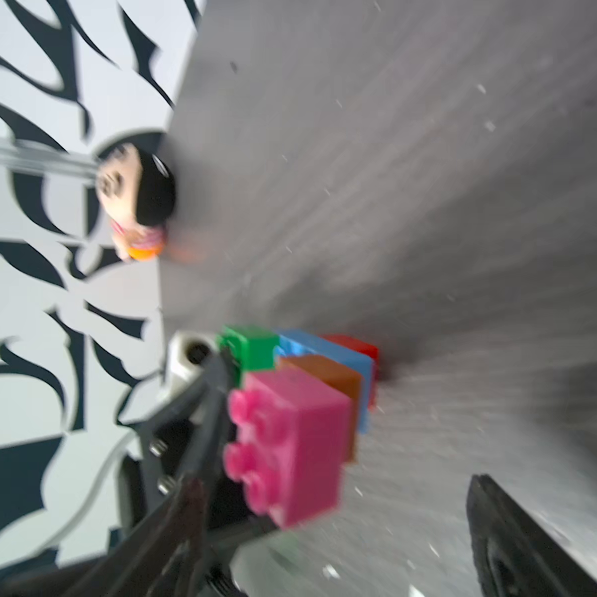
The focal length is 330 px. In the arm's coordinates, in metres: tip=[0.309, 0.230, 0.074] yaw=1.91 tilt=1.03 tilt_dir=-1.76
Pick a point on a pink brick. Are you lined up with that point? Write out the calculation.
Pink brick: at (293, 444)
Where the gripper would land if it went straight down: (472, 442)
Offset right in the image ≈ -0.004 m
Offset up in the image ≈ 0.015 m
Image right, in the arm's axes = (cos(yaw), sin(yaw)) = (cos(1.91), sin(1.91)) = (-0.333, 0.943)
Image up, in the arm's axes = (-sin(yaw), cos(yaw)) = (-0.943, -0.333)
Move = offset right × image right + offset up × image up = -0.004 × (-0.333, 0.943) + 0.015 × (-0.943, -0.333) = (-0.013, -0.009) m
New position = tip + move = (0.309, 0.230) + (-0.013, -0.009) = (0.296, 0.221) m
Distance to move = √((-0.013)² + (-0.009)²) = 0.016 m
Lined up (within 0.02 m)? 0.016 < 0.02, so yes
